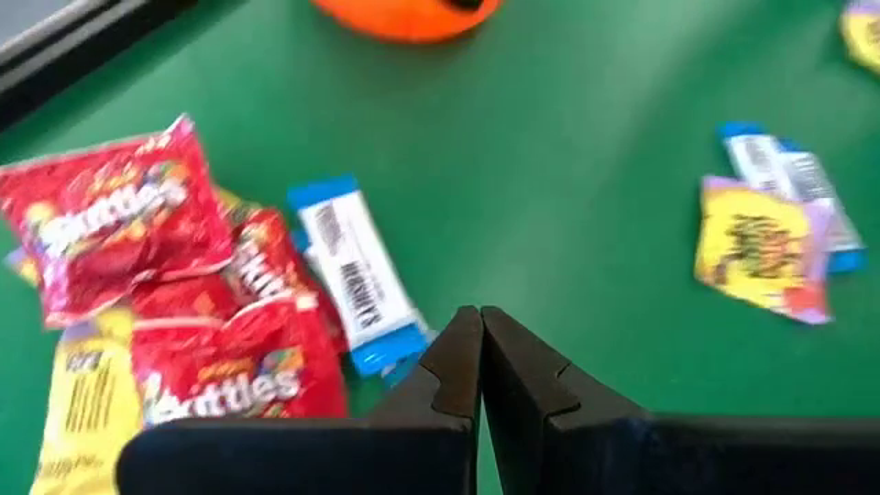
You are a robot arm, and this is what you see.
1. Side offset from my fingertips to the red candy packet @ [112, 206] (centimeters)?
Roughly 15.2 cm left for the red candy packet @ [112, 206].
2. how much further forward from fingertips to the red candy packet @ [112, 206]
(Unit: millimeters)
Around 87 mm to go.
